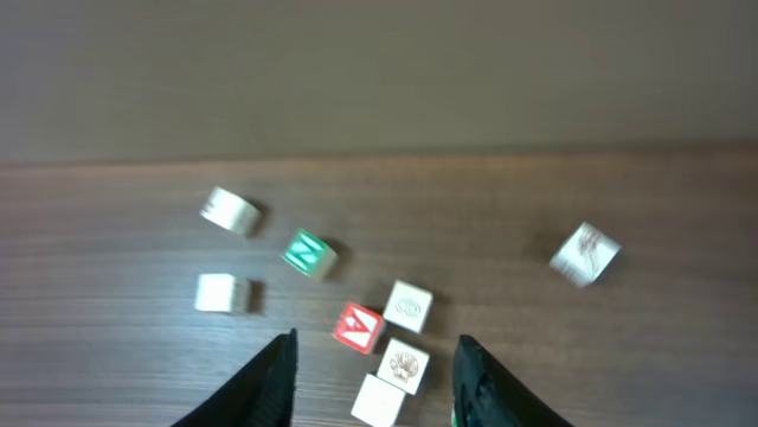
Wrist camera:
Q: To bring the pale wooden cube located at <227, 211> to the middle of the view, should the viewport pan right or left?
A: left
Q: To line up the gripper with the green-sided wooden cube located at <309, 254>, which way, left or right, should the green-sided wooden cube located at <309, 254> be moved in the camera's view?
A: right
